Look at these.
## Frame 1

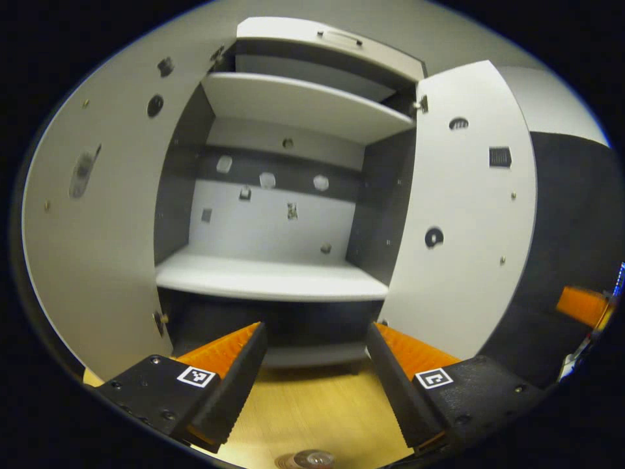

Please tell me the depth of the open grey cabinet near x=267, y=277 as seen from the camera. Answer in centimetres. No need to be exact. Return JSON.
{"value_cm": 39}
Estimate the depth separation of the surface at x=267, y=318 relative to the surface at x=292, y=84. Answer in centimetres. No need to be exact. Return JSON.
{"value_cm": 20}
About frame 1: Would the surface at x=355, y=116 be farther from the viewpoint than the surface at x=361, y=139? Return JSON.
{"value": false}
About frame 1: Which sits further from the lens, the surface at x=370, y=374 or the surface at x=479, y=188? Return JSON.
{"value": "surface at x=370, y=374"}
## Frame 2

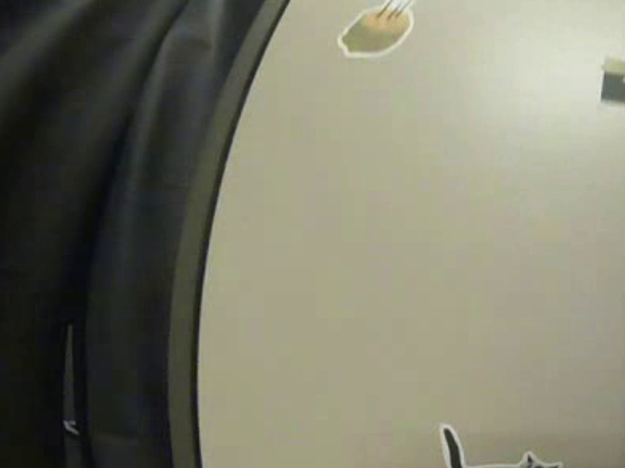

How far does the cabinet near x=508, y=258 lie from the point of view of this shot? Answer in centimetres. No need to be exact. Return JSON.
{"value_cm": 17}
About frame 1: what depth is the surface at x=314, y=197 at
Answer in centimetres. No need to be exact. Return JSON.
{"value_cm": 61}
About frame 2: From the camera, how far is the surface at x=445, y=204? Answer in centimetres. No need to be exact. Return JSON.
{"value_cm": 18}
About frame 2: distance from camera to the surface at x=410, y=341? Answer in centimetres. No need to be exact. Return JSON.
{"value_cm": 17}
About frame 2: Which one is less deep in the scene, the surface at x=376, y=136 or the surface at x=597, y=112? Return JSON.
{"value": "surface at x=597, y=112"}
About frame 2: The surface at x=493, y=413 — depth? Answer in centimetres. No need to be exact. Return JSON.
{"value_cm": 15}
